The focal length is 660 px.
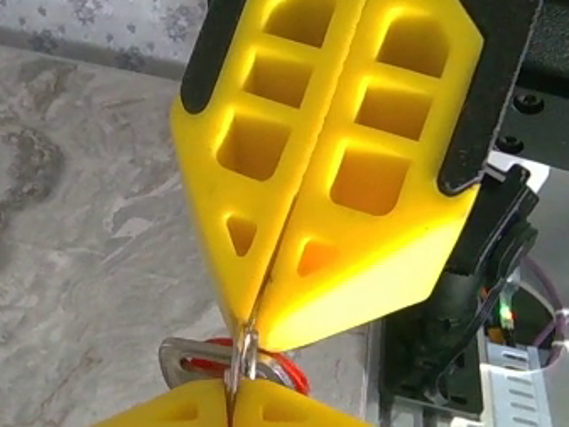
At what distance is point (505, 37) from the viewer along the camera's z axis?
10.4 cm

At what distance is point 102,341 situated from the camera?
0.467m

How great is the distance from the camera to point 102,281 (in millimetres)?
505

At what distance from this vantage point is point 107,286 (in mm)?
504

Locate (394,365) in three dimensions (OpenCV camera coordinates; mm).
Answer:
(76, 107, 486)

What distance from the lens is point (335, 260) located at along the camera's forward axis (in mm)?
101

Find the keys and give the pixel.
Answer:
[289,368]

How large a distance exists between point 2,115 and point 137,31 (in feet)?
0.717

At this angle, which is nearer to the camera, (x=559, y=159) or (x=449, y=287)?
(x=559, y=159)

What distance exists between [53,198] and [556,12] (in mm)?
498

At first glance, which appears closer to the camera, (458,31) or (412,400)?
(458,31)

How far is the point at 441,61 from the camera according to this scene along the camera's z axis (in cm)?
10.8

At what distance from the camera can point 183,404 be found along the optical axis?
83 millimetres

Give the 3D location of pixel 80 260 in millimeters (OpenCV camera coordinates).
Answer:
(-163, 38, 517)

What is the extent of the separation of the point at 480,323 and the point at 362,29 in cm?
42.0

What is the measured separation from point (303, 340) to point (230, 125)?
3.7 cm

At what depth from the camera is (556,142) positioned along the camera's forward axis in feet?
0.517

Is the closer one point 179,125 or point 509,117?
point 179,125
